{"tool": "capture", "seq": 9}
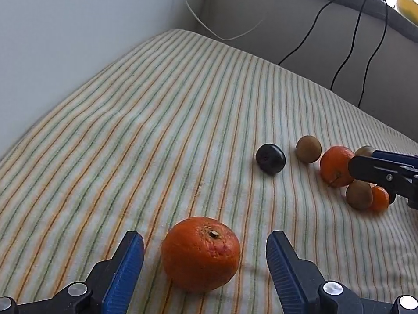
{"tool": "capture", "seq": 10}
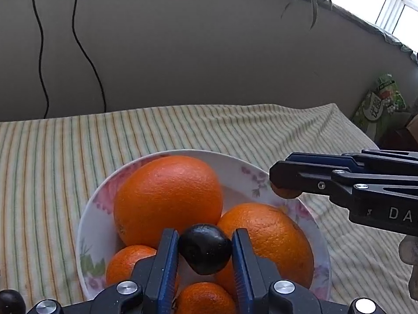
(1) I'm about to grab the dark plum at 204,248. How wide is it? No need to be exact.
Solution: 2 centimeters
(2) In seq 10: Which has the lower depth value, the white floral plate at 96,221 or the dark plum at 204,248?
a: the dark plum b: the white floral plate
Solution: a
